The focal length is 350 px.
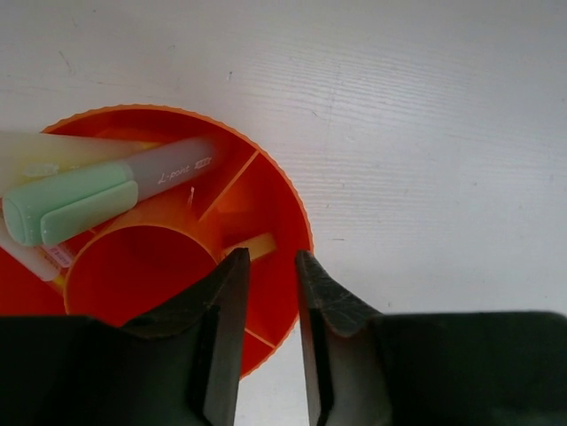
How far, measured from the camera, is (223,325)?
0.298 feet

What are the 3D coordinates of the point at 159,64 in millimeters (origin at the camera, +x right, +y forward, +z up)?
(-81, 219, 98)

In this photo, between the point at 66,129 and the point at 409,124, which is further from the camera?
the point at 409,124

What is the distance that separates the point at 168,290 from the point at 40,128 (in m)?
0.130

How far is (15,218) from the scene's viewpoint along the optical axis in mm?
116

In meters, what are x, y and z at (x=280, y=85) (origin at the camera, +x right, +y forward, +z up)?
(-0.004, 0.238, 0.091)

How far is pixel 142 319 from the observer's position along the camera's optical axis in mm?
75

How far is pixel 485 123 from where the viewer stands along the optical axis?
28.0 centimetres

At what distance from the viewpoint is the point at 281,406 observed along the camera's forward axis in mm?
312

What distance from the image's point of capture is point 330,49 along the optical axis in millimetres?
239

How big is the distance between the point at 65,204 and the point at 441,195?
0.877 ft

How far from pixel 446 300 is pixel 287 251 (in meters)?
0.200

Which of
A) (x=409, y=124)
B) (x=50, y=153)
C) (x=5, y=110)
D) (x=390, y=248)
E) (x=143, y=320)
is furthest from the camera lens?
(x=390, y=248)

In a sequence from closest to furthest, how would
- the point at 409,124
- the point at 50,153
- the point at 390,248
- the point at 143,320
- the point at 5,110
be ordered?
1. the point at 143,320
2. the point at 50,153
3. the point at 5,110
4. the point at 409,124
5. the point at 390,248

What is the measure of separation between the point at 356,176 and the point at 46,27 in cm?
22.1

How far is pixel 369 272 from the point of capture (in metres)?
0.293

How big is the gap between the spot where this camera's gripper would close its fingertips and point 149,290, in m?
0.096

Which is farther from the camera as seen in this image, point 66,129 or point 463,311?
point 463,311

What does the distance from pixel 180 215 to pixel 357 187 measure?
162 millimetres

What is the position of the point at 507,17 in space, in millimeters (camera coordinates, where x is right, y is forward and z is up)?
(167, 259, 151)

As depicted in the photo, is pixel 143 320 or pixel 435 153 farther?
pixel 435 153

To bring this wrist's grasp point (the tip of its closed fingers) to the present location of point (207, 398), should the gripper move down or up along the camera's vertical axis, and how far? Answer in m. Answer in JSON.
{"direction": "down", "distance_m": 0.022}

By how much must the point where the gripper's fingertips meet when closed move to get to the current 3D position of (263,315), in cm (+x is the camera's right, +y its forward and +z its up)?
(-0.7, 4.4, -3.8)

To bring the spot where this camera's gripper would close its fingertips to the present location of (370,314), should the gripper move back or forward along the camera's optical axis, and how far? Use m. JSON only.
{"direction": "back", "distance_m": 0.070}

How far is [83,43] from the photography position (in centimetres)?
20.7

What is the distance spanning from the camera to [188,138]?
0.544 ft

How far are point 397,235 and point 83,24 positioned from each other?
0.868ft
